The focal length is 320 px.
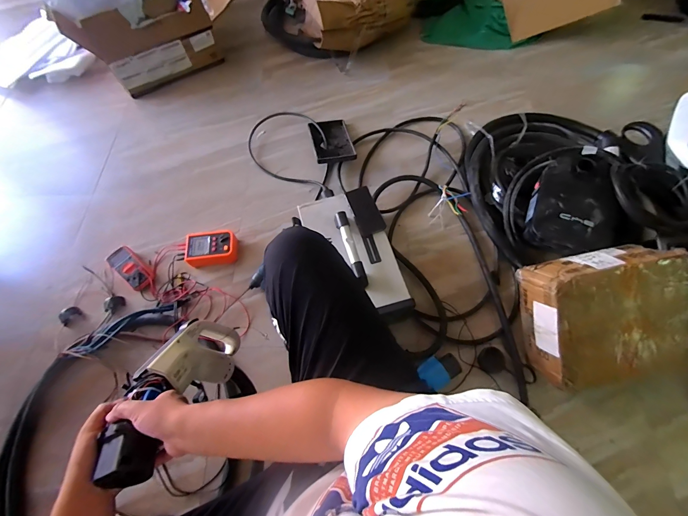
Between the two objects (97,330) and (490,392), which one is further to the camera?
(97,330)

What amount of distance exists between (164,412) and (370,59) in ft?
5.59

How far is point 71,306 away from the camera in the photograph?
114.3 cm

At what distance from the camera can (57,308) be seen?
1.17 meters

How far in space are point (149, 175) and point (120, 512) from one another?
3.835 ft

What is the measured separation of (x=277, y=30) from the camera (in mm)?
1758

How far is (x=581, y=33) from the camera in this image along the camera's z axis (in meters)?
1.78

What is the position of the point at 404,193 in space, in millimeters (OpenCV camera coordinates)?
(233, -249, 1223)

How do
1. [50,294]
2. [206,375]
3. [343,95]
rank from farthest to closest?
[343,95] > [50,294] > [206,375]

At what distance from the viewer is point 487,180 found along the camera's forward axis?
47.40 inches

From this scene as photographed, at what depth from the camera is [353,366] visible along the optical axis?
0.49 metres

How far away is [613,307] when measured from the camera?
0.80 meters

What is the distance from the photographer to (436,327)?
38.68 inches

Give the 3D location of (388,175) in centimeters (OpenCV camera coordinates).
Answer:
(17.2, -32.3, 124.3)

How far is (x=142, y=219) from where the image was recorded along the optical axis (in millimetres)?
1237

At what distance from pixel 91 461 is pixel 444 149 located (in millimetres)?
1334

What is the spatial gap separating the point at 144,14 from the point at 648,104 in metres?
2.28

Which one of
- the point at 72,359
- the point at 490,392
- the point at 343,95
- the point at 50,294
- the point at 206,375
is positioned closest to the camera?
the point at 490,392

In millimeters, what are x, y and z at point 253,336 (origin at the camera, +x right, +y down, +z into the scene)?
(-292, 253, 1026)

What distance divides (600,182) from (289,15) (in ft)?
6.08

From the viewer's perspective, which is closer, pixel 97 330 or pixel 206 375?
pixel 206 375

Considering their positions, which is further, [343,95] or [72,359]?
[343,95]

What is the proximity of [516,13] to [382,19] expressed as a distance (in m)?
0.82
